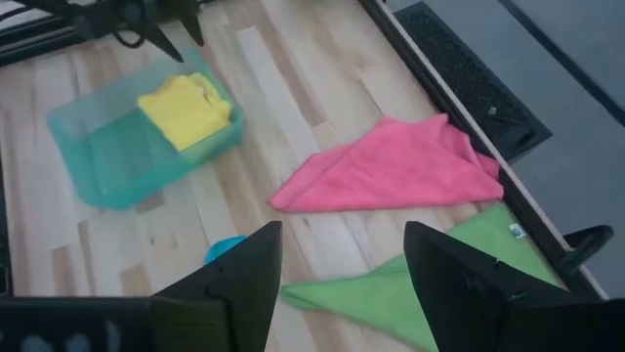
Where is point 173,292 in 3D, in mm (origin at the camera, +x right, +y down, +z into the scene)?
(-26, 22, 60)

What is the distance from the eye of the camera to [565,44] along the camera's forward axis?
5.703 ft

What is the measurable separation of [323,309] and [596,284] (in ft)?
1.252

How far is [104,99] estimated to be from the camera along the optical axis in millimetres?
539

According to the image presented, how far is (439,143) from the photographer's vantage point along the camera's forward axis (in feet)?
1.717

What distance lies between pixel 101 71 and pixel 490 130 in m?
0.924

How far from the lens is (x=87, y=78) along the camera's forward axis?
23.33 inches

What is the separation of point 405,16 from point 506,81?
3.069 ft

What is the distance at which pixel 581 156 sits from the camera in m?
1.455

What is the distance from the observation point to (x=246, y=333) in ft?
0.226

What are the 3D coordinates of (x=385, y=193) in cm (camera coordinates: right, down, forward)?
(11.3, 2.3, 49.5)

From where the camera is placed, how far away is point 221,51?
2.034 feet

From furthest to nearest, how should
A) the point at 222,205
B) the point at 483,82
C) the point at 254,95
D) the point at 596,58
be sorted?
1. the point at 596,58
2. the point at 483,82
3. the point at 254,95
4. the point at 222,205

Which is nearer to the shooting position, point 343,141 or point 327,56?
point 343,141

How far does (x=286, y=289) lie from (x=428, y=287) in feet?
1.217

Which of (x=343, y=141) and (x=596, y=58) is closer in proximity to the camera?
(x=343, y=141)

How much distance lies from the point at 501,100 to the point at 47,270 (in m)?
1.077

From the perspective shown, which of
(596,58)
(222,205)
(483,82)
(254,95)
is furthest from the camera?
(596,58)

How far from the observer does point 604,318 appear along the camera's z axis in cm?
4.1

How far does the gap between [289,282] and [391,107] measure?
345mm

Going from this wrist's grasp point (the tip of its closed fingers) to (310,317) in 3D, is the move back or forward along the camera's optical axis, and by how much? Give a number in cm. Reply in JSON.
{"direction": "forward", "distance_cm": 32.5}

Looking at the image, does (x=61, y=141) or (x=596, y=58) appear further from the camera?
(x=596, y=58)

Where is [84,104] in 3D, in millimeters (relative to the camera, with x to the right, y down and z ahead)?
(-391, -126, 538)

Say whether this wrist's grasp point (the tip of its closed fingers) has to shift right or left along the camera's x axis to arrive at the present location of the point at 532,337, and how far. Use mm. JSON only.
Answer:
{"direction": "right", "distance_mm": 26}

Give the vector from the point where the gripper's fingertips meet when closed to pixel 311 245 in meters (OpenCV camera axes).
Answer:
(-0.013, 0.082, 0.364)

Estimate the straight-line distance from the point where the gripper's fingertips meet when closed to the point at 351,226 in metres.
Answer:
0.382

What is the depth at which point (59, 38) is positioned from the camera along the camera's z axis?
2.012 feet
